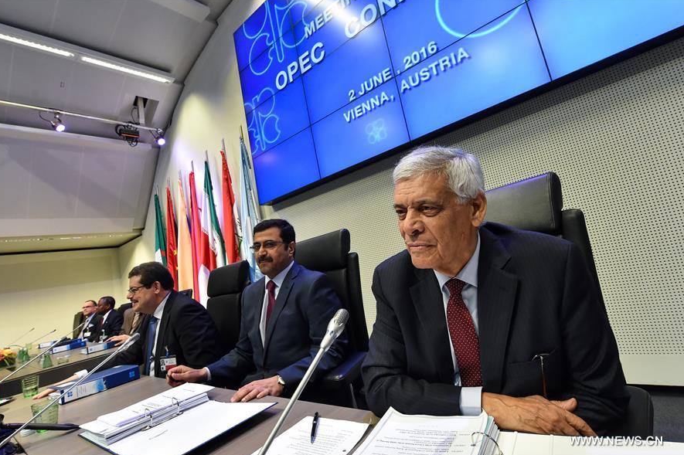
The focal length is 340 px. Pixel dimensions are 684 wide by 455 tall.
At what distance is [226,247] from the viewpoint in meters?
4.57

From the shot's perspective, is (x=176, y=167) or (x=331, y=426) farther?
(x=176, y=167)

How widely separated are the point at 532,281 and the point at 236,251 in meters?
4.04

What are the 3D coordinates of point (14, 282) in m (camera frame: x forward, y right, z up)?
(8.02, -7.77, -1.30)

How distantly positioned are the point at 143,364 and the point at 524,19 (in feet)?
11.9

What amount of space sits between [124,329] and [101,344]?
6.18ft

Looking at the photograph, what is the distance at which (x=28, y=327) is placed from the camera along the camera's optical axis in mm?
8076

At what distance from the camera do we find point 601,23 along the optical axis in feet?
6.38

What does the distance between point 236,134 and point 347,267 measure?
11.7 feet

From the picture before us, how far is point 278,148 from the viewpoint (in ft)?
12.5

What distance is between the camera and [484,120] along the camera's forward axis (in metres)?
2.51

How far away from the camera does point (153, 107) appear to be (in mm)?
6434

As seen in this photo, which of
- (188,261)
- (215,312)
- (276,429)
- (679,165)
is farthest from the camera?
(188,261)

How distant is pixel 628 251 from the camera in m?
2.01

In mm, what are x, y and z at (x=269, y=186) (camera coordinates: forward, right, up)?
(3924, -839, 473)

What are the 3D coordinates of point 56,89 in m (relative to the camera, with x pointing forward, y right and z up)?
(5.41, -4.56, 2.21)

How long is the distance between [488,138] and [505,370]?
201cm

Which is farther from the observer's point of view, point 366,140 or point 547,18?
point 366,140

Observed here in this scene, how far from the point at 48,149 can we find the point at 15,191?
3.00 ft

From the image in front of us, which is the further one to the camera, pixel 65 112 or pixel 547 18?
pixel 65 112

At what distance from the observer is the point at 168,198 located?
606 centimetres

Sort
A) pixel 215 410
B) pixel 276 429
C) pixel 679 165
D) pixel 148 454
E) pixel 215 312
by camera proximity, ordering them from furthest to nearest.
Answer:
pixel 215 312
pixel 679 165
pixel 215 410
pixel 148 454
pixel 276 429

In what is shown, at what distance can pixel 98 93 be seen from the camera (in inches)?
227
